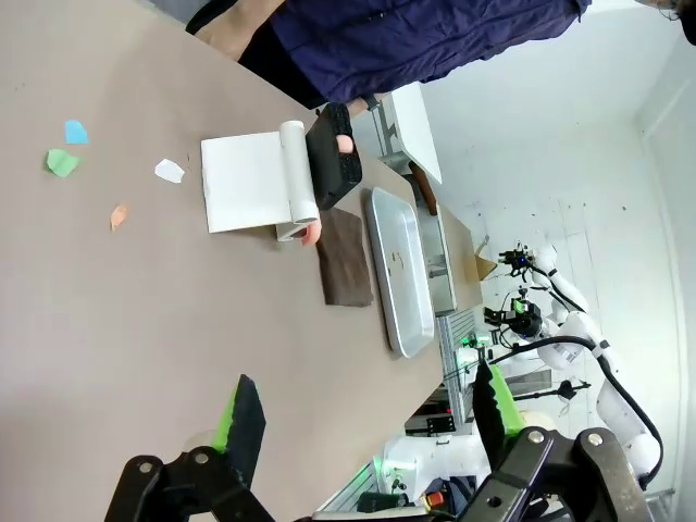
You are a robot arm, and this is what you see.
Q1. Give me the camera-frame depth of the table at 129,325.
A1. I'd estimate 0.275 m.

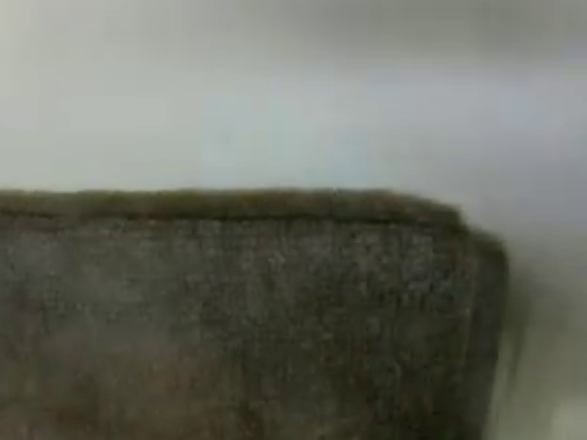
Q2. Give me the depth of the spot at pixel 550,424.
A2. I'd estimate 0.150 m.

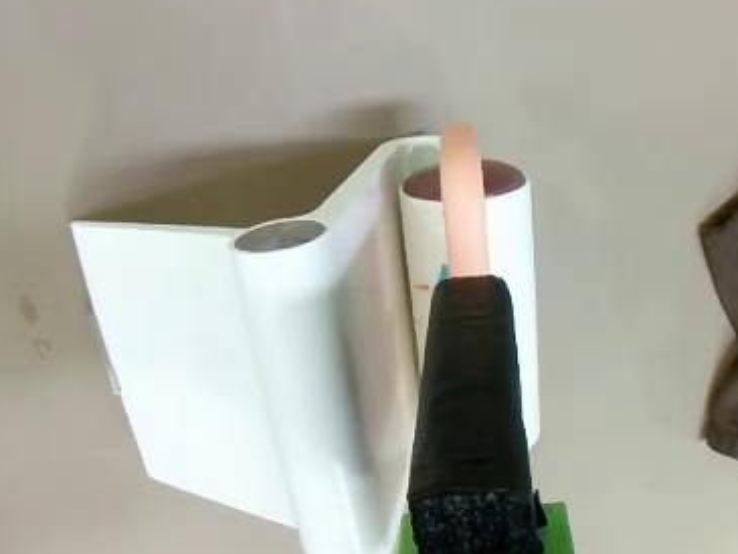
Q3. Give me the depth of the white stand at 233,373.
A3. I'd estimate 0.213 m.

